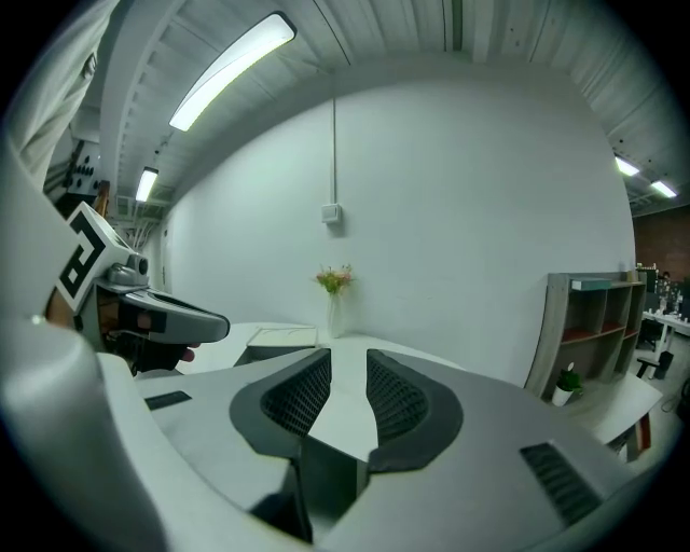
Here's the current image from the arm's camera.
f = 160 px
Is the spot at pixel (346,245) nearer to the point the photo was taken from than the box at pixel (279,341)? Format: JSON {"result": false}
